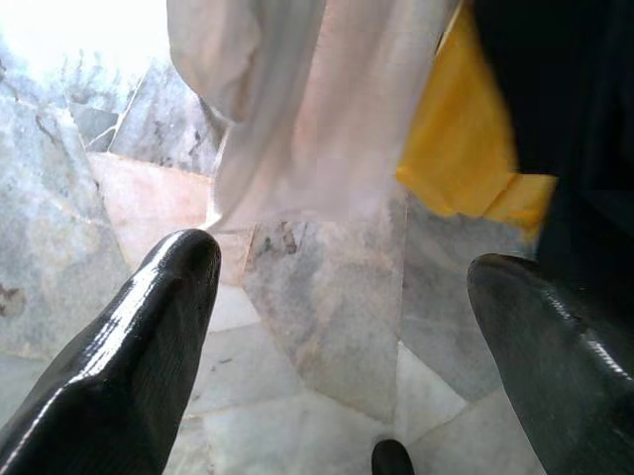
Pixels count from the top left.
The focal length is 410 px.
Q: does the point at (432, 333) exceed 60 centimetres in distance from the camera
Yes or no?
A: Yes.
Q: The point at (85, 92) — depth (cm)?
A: 84.9 centimetres.
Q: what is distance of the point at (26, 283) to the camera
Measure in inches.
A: 26.9 inches.
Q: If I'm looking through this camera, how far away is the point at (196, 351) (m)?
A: 0.087 metres.
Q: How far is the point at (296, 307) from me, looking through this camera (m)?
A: 0.759 metres.
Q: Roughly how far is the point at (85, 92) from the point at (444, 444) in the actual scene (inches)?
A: 39.6 inches.
